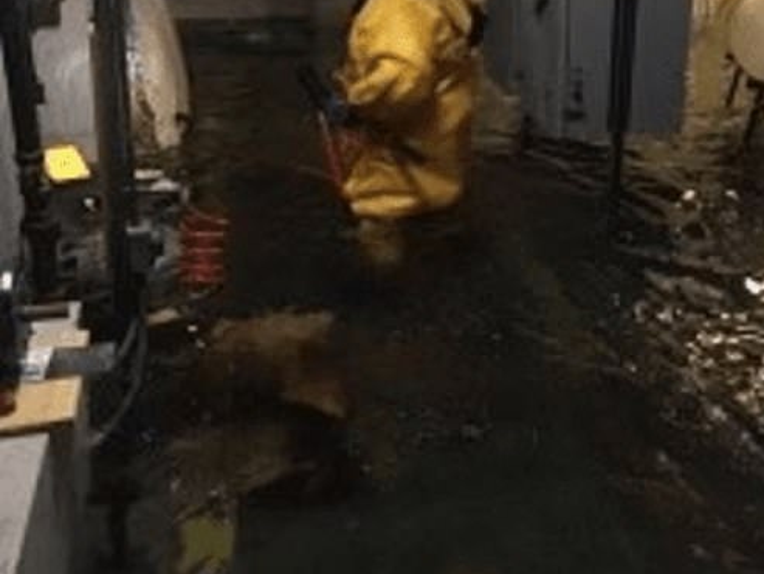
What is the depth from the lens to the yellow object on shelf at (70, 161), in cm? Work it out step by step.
Edge pixels: (43, 166), (90, 166)
True size parallel to the image plane ≈ 12.5 cm
Size in the image = 90 − 43 = 47 px
Focal length ≈ 1110 px
Distance = focal length × true size / size in the image = 1110 × 12.5 / 47 = 295.2 cm
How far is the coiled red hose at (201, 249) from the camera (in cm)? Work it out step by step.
Edge pixels: (206, 209), (200, 291)
True size parallel to the image plane ≈ 20.7 cm
Size in the image = √((206 − 200)² + (291 − 209)²) = 82 px
Distance = focal length × true size / size in the image = 1110 × 20.7 / 82 = 280.2 cm
